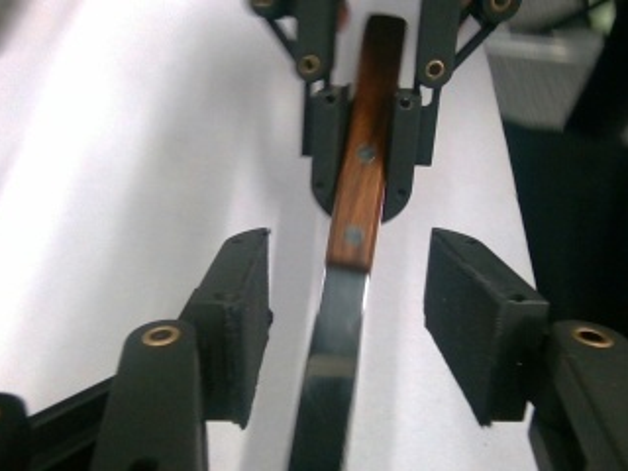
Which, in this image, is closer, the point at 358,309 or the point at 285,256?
the point at 358,309

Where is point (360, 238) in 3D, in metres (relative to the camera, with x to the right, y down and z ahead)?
(0.013, 0.001, 0.119)

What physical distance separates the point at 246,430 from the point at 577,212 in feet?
0.77

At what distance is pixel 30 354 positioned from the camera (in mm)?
153

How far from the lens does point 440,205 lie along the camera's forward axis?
192 mm

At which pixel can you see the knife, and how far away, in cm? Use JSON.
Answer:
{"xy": [362, 165], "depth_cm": 13.1}

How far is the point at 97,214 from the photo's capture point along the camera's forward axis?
7.07 inches

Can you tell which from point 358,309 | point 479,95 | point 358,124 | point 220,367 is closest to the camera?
point 220,367

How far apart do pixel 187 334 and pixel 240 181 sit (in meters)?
0.13

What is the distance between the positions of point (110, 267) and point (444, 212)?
14.3cm

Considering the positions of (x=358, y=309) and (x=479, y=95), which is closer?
(x=358, y=309)

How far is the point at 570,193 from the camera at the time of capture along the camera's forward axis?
0.889 feet

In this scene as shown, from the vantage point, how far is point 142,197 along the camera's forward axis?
185 mm

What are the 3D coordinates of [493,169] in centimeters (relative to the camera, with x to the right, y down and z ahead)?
(8.5, -3.1, 20.3)

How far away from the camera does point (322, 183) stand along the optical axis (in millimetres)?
129

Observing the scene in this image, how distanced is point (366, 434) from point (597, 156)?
0.835 ft

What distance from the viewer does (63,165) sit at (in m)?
0.19

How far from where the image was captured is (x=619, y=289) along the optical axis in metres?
0.24
